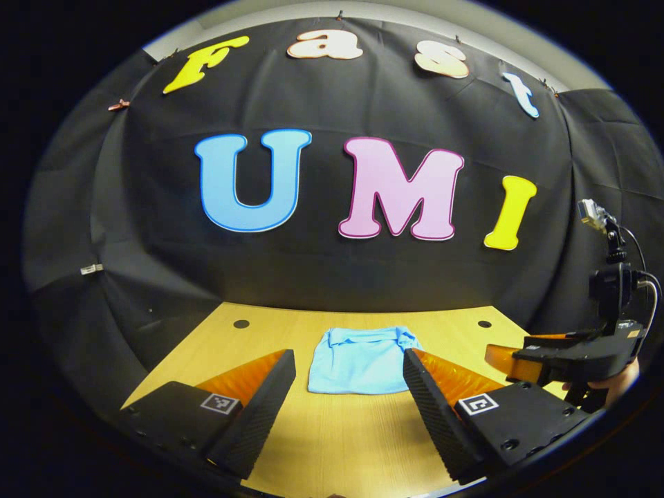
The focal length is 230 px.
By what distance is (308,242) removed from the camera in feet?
1.983

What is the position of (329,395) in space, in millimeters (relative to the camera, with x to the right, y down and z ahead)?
(-12, 337, 359)

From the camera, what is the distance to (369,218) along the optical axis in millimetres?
577

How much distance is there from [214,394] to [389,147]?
62.2cm

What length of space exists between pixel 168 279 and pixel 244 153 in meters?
0.548

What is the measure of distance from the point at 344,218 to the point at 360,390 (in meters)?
0.474

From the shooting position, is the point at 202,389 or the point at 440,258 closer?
the point at 202,389

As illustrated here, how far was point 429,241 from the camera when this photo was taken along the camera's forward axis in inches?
23.70

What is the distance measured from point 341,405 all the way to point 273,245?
0.486 m

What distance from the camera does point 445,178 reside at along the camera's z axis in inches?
21.11

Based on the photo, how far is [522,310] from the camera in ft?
2.098

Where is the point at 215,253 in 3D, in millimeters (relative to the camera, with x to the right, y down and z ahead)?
(-359, 14, 613)

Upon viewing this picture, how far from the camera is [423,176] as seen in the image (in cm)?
53.7

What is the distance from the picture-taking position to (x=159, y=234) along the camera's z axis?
22.76 inches

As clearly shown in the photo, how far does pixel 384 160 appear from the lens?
52.6 centimetres

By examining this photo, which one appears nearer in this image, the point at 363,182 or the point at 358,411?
the point at 358,411

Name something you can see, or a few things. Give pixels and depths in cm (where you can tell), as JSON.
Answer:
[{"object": "blue shirt", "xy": [362, 361], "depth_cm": 46.8}, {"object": "wooden table", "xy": [351, 436]}]

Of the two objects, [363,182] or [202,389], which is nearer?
[202,389]
